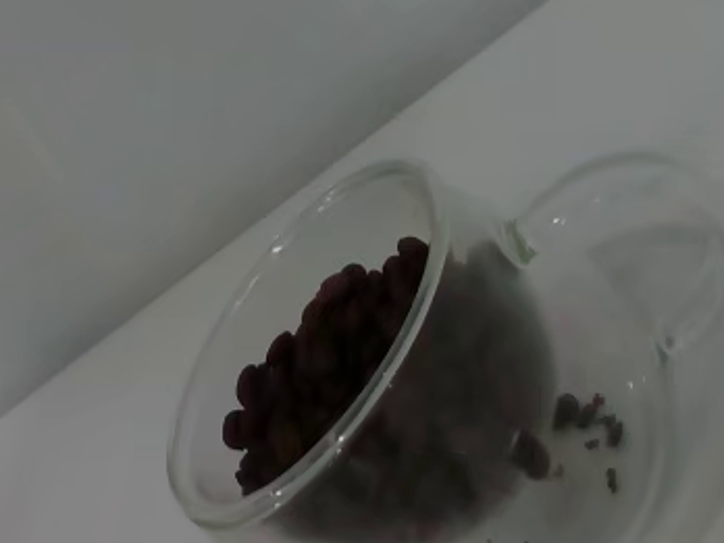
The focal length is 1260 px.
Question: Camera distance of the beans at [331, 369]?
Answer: about 26.7 centimetres

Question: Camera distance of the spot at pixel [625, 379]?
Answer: about 27.6 centimetres

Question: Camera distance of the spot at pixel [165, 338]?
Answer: about 52.1 centimetres

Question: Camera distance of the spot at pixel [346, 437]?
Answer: about 22.6 centimetres

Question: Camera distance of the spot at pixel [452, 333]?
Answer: about 23.8 centimetres

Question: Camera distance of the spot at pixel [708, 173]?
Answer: about 30.3 centimetres

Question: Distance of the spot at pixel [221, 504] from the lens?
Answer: about 24.8 centimetres

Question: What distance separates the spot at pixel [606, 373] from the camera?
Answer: about 27.8 centimetres

